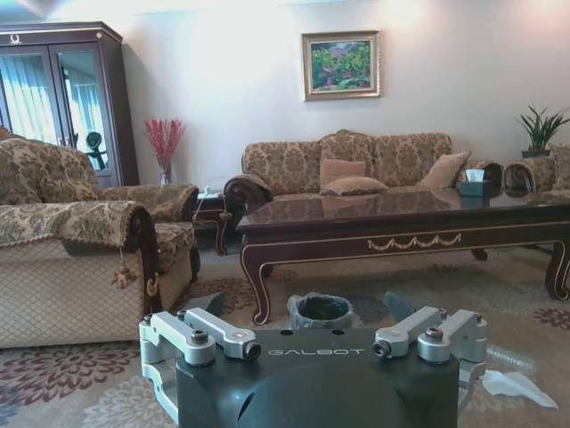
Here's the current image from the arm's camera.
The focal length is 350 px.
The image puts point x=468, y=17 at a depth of 3.5 m.
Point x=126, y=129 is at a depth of 3.5 m.
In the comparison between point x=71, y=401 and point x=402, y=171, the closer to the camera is point x=71, y=401.
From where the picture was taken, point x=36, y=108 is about 3.2 m away.
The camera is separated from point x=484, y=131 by 3.7 m.
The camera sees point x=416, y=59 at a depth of 3.6 m.
